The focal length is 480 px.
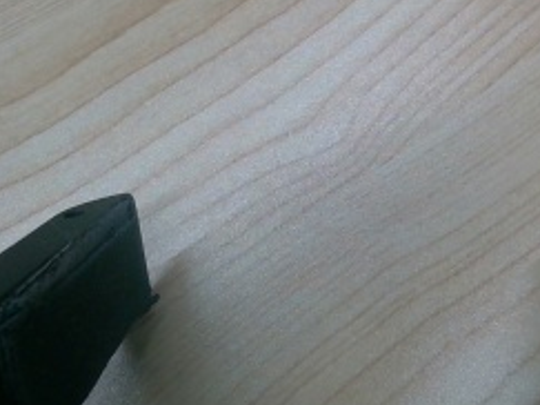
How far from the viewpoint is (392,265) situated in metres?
0.095

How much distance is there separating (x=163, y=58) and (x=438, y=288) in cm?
8.6

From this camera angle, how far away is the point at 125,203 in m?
0.084

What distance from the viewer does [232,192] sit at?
0.108m

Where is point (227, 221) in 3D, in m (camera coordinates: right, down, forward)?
(-0.008, 0.004, 0.105)

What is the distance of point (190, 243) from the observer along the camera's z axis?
0.341 ft

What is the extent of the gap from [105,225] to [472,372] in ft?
0.226

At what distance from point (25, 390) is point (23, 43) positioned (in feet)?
0.330

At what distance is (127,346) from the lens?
9.7cm

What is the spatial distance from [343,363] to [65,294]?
49mm

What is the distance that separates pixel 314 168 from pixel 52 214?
5.7 centimetres

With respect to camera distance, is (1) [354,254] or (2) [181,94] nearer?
(1) [354,254]

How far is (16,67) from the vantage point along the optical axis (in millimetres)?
130

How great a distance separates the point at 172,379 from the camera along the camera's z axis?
0.093m

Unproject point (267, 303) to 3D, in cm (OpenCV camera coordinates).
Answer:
(0.0, 2.0, 9.6)

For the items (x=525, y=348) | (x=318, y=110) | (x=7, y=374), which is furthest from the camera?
(x=318, y=110)

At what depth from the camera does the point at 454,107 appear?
0.356 ft

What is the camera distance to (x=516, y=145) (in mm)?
102

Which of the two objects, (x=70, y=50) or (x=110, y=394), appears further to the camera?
(x=70, y=50)

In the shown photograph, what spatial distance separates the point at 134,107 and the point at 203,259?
0.139ft

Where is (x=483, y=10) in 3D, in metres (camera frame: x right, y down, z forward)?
(0.055, -0.050, 0.119)

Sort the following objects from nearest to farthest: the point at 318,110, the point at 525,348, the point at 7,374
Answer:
the point at 7,374, the point at 525,348, the point at 318,110

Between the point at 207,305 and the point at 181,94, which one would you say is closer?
the point at 207,305
